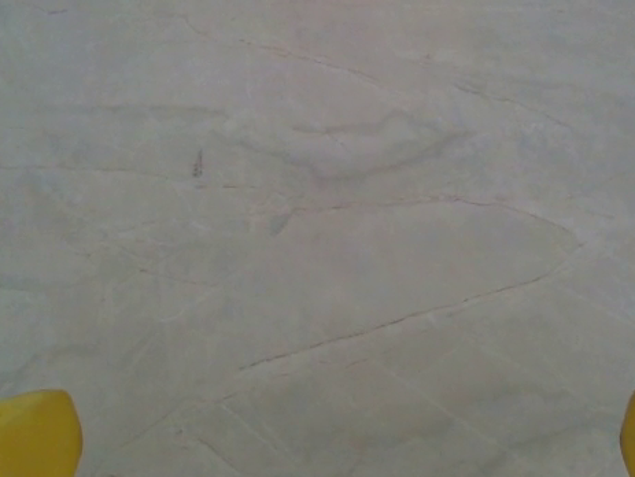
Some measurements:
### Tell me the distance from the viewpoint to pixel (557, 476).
Pixel (557, 476) sits about 13.6 cm away.

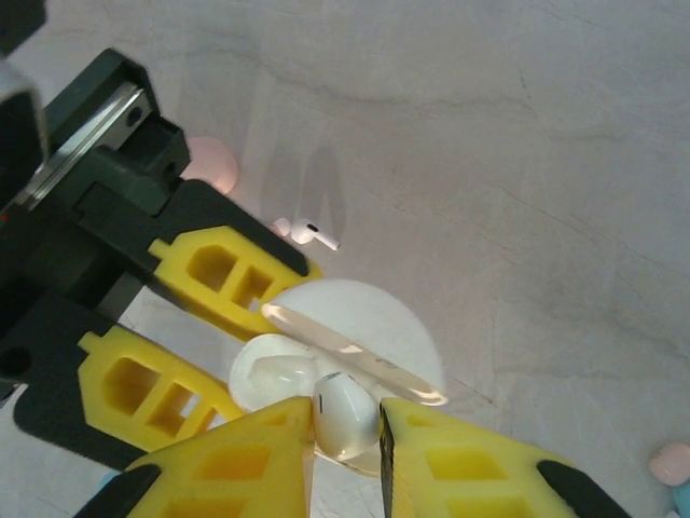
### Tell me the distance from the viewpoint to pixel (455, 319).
Pixel (455, 319) sits about 25.0 cm away.

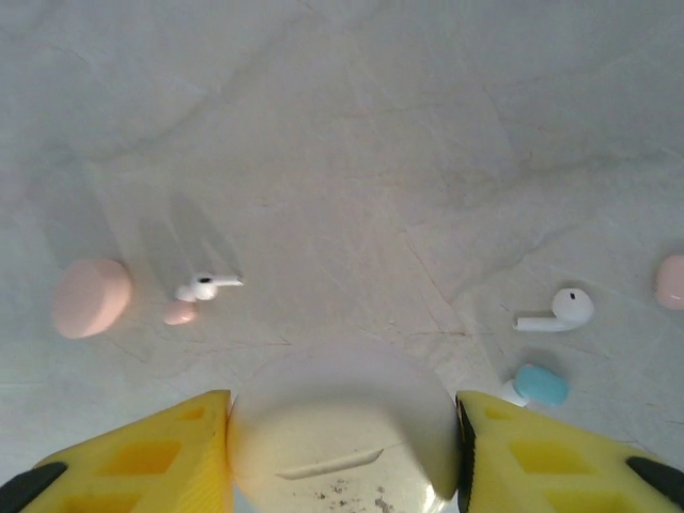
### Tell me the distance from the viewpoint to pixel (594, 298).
Pixel (594, 298) sits about 18.1 cm away.

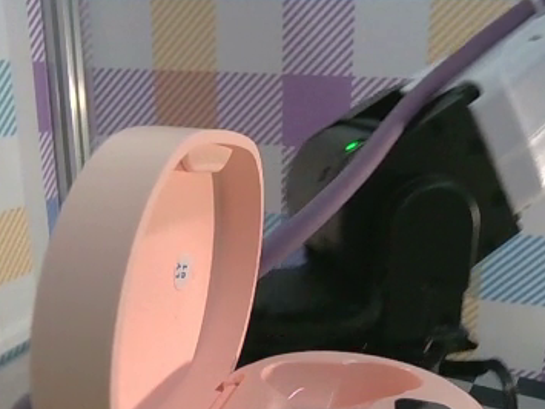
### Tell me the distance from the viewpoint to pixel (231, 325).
Pixel (231, 325) sits about 12.4 cm away.

